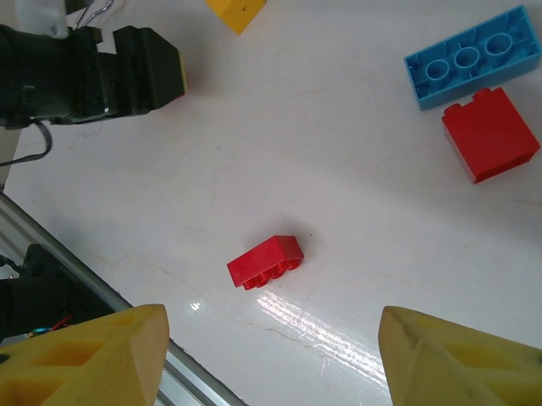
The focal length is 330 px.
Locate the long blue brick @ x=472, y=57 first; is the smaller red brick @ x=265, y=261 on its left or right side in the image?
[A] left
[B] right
[A]
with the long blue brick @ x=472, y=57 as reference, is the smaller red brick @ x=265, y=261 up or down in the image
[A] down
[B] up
[A]
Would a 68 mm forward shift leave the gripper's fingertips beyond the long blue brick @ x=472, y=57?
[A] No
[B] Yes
[A]
